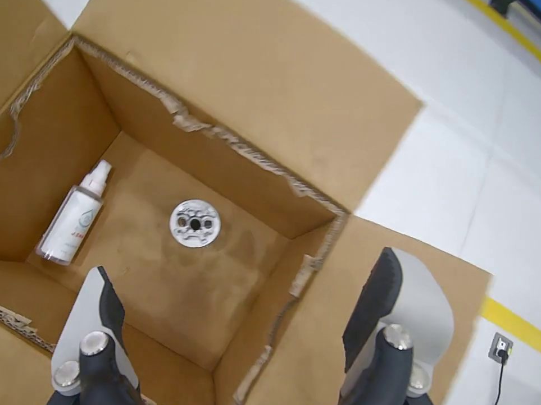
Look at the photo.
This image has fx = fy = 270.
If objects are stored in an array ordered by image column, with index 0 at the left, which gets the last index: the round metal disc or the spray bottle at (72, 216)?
The round metal disc.
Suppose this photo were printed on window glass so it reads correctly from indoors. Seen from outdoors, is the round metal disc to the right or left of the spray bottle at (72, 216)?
Left.
